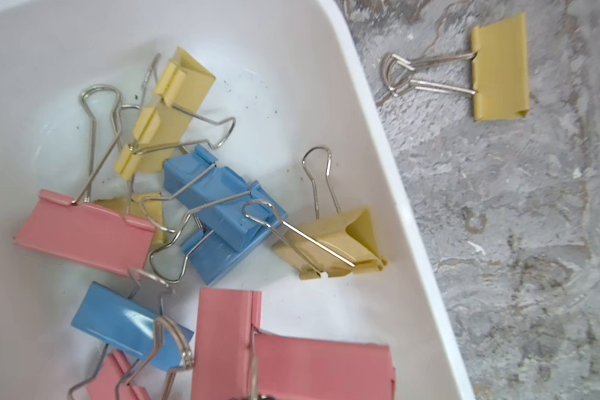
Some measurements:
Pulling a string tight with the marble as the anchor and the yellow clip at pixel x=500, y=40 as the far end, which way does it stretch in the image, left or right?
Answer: Left
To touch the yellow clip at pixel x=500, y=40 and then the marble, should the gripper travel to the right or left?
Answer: Right
